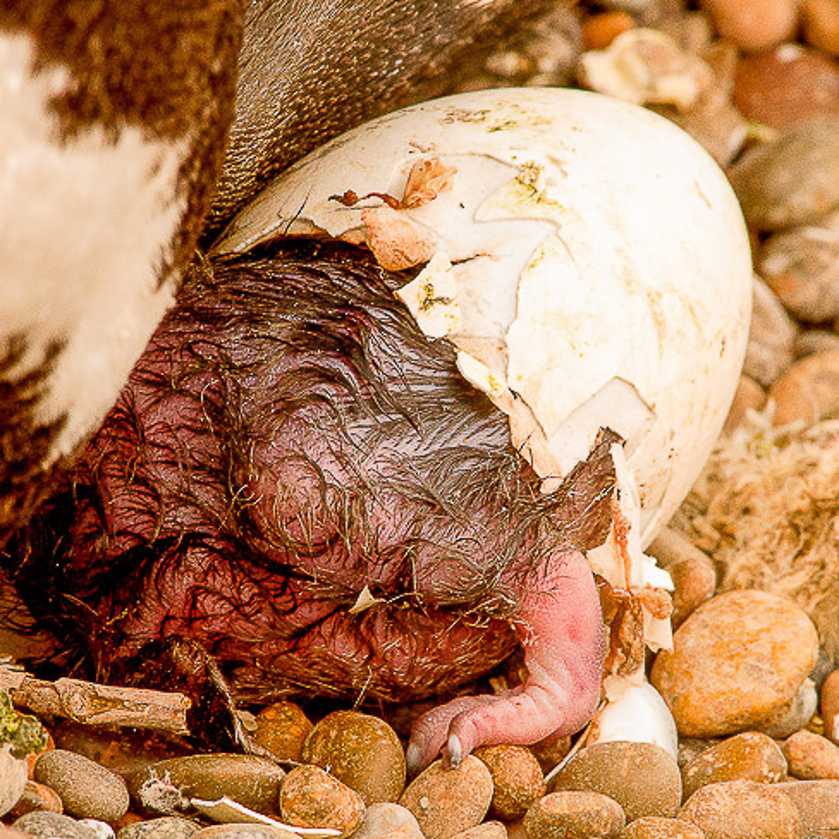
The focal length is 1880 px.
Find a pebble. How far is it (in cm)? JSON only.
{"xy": [736, 662], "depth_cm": 22.4}
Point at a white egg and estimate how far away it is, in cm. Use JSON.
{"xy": [552, 269], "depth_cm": 21.7}
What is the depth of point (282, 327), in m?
0.217
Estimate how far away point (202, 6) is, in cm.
15.7
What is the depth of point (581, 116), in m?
0.239
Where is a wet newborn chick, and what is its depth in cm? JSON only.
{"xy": [325, 514], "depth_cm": 20.9}
